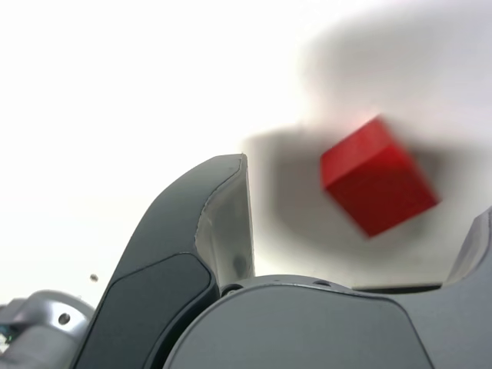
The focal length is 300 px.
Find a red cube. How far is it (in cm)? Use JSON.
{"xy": [377, 187], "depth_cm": 14.3}
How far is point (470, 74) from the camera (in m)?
0.15
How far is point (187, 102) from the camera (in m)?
0.18
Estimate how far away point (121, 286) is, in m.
0.07
